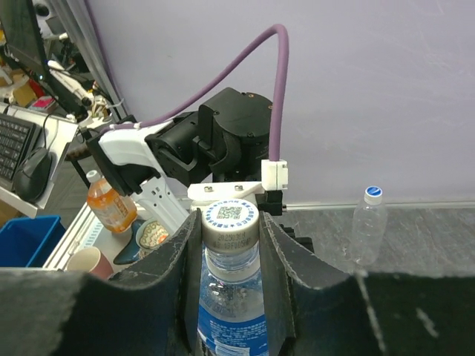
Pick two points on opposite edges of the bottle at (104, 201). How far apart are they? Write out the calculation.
Physical size ≈ 15.4 cm
Endpoints: (89, 189), (131, 223)
Size in the image = √((131 - 89)² + (223 - 189)²) = 54 px
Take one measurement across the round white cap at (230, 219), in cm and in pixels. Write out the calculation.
Physical size ≈ 2.8 cm
Endpoints: (230, 199), (230, 254)
Size in the image = 254 - 199 = 55 px
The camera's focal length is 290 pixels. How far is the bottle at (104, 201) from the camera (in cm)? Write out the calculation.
Distance from the camera = focal length · physical size / size in the image = 290 · 15.4 / 54 = 82.7 cm
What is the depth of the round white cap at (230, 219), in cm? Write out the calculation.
Distance from the camera = focal length · physical size / size in the image = 290 · 2.8 / 55 = 14.8 cm
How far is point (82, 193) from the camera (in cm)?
239.2
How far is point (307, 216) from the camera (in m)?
0.80
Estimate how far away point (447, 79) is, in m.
0.59
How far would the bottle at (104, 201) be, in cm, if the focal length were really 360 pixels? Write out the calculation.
Distance from the camera = focal length · physical size / size in the image = 360 · 15.4 / 54 = 102.7 cm
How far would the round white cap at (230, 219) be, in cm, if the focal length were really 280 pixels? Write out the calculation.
Distance from the camera = focal length · physical size / size in the image = 280 · 2.8 / 55 = 14.3 cm
